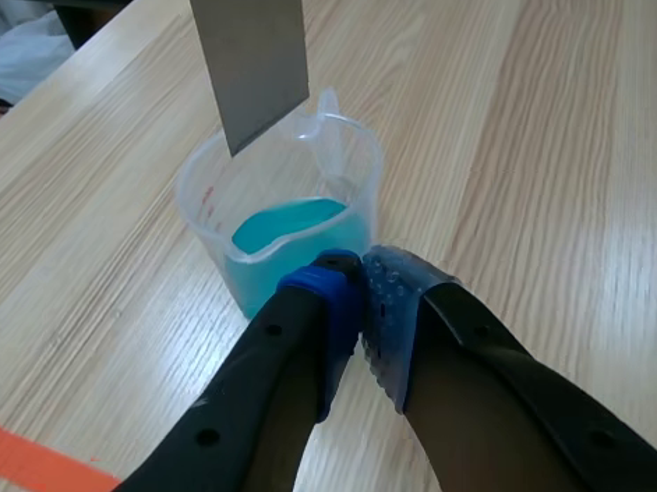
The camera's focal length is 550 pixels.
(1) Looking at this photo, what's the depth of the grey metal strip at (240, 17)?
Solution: roughly 178 mm
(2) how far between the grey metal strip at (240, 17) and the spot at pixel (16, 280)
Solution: roughly 250 mm
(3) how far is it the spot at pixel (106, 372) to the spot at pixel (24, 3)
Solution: roughly 2127 mm
